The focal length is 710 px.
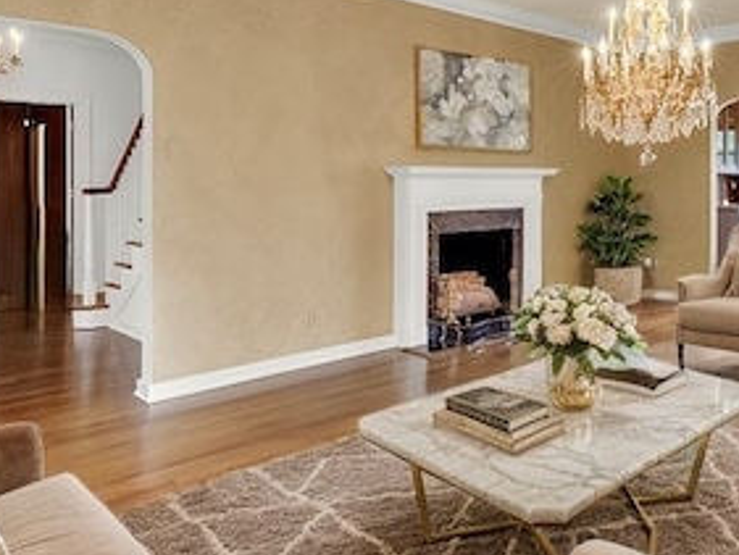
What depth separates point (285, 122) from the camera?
15.3 ft

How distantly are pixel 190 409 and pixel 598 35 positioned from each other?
16.9 ft

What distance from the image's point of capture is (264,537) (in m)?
2.72

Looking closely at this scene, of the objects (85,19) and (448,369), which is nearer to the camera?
(85,19)

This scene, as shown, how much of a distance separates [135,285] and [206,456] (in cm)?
286

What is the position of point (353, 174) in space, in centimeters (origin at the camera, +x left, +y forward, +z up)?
(10, 509, 77)

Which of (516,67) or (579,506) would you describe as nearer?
(579,506)

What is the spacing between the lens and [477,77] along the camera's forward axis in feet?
19.0

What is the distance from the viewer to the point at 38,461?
222cm

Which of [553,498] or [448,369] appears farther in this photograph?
[448,369]

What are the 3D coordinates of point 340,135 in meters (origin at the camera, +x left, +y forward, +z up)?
(0.19, 4.97, 1.03)

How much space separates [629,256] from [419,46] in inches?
123

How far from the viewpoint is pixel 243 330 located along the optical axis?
4645mm

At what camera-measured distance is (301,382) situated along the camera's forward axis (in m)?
4.65

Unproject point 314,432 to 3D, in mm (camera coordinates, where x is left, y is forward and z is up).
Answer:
(258, 3775, -751)

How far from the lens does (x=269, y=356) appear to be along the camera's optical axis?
480cm

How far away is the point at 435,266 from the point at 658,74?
2.60 metres

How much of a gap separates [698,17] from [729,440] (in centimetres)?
417

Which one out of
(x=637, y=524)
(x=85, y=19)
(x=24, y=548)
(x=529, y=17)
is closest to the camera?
(x=24, y=548)

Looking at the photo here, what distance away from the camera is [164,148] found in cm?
414

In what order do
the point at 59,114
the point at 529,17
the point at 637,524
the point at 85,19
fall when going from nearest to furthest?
the point at 637,524 < the point at 85,19 < the point at 529,17 < the point at 59,114

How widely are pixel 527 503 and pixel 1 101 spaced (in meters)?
6.81

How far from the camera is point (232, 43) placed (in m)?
4.34
